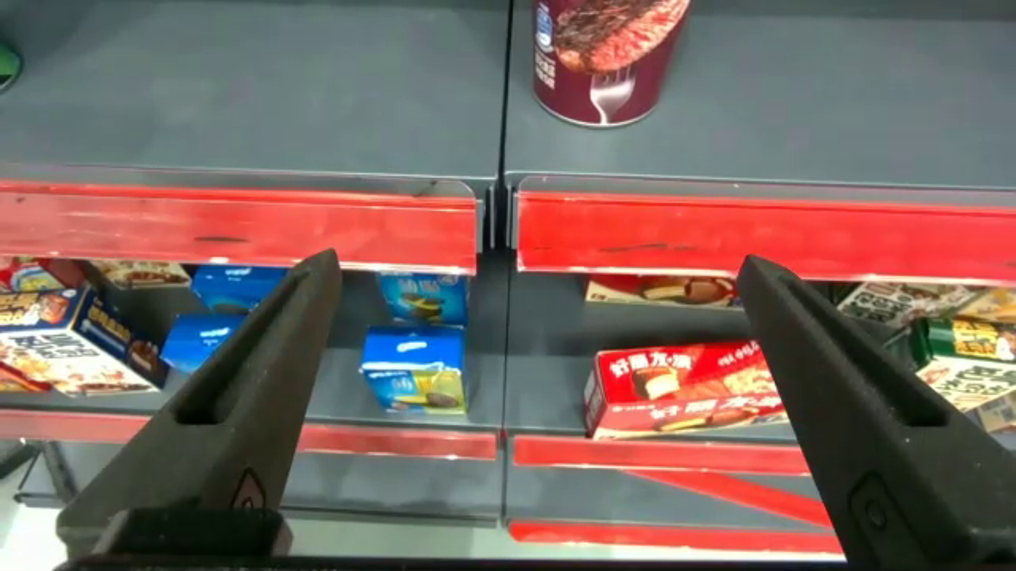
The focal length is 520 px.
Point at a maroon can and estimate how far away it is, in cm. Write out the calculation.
Position in the image: (605, 38)
Edge pixels: (535, 63), (667, 63)
Size in the image = 667 - 535 = 132 px
Physical size ~ 5.8 cm
Depth = focal length * physical size / size in the image = 520 * 5.8 / 132 = 22.8 cm
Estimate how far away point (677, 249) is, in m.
0.239
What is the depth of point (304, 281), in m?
0.107
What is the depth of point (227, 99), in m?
0.291
